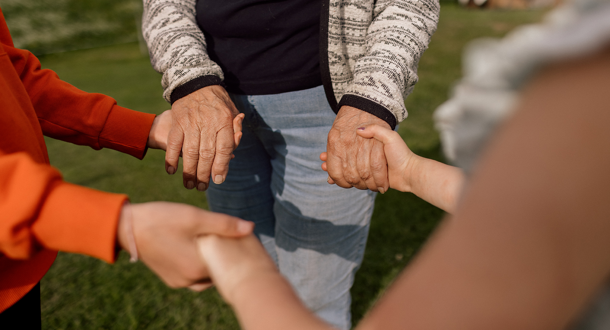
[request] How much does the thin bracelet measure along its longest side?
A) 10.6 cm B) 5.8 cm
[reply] B)
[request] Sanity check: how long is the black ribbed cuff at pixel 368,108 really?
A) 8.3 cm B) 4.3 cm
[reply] A)
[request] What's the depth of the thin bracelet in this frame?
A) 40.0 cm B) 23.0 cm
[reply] A)
